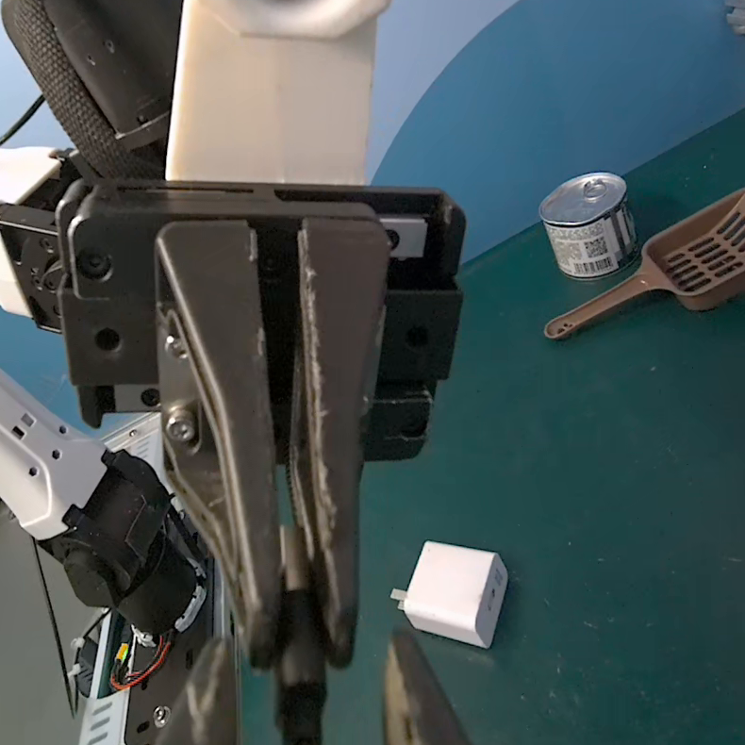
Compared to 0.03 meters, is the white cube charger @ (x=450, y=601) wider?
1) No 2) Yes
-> 2) Yes
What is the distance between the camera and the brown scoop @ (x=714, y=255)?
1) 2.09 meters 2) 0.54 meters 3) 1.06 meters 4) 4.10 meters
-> 2) 0.54 meters
